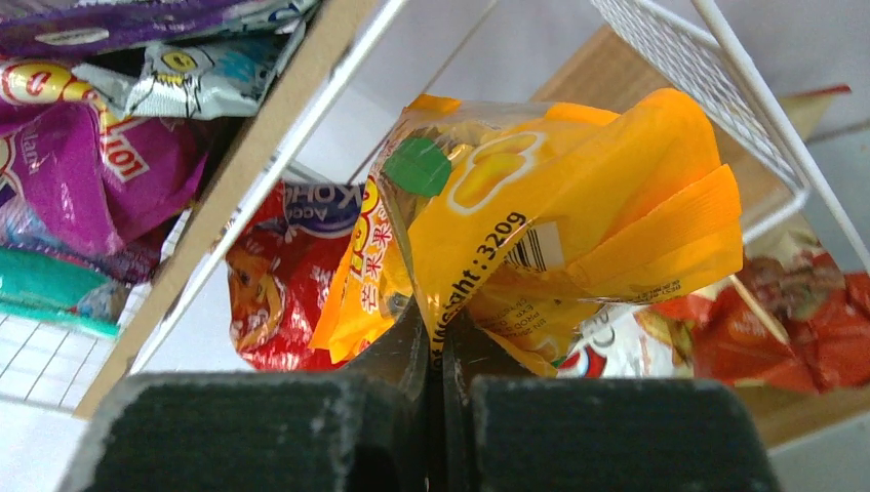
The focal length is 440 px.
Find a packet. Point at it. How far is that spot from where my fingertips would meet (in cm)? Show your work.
Where the fingertips would meet: pixel (437, 298), depth ≈ 14.9 cm
Packet: pixel (523, 192), depth ≈ 10.4 cm
Forward = object depth − fingertip depth = 10.4 − 14.9 = -4.5 cm
Right of the fingertips ≈ 2.0 cm
Down from the fingertips ≈ -3.0 cm
Distance = √(forward² + right² + down²) = √((-4.5)² + 2.0² + (-3.0)²) = 5.8 cm
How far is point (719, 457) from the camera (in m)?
0.031
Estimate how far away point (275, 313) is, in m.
0.260
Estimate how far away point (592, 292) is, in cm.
11.8
